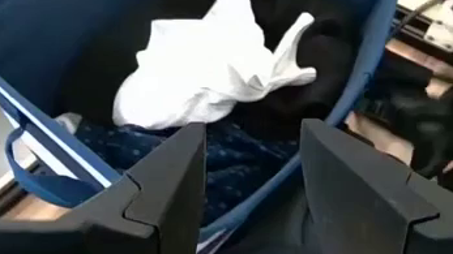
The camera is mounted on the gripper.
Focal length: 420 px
| tool tip to the bin near 20,34 along axis | 0.290 metres. |
| depth reading for the navy dotted garment near 247,159 | 0.356 metres. |
| end effector tip to the white garment near 171,94 distance | 0.288 metres. |
| the bin near 20,34 sideways correction | Left by 0.192 metres. |
